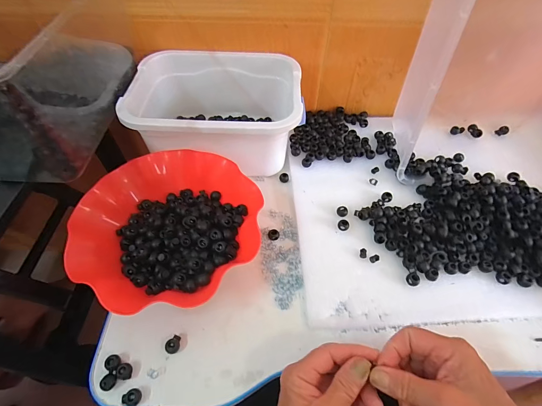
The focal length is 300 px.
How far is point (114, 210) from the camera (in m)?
0.359
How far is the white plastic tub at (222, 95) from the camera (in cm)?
48.1
